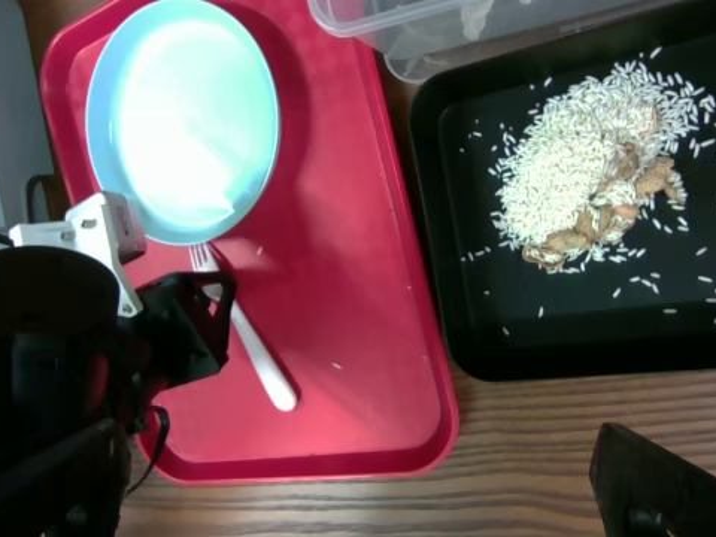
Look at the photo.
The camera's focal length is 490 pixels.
Q: Depth reading at pixel [242, 44] in millimeters?
A: approximately 355 millimetres
Q: Please determine whether pixel [263, 73] is closer to the camera than pixel [616, 296]. Reply YES or NO.
A: NO
Q: What is the direct line distance between pixel [242, 44] and pixel [263, 73] in millimeters?
A: approximately 29 millimetres
Q: How much distance separates the camera from pixel [127, 166] in millimeters?
A: approximately 411 millimetres
Q: I want to know how far pixel [487, 446] is from the camera. Use millimeters.
A: approximately 338 millimetres
Q: Judge whether pixel [666, 461] lies more than 100 millimetres away from the camera. Reply YES or NO.
A: NO
Q: Depth of pixel [179, 212] from the viewer in millimeters?
A: approximately 398 millimetres
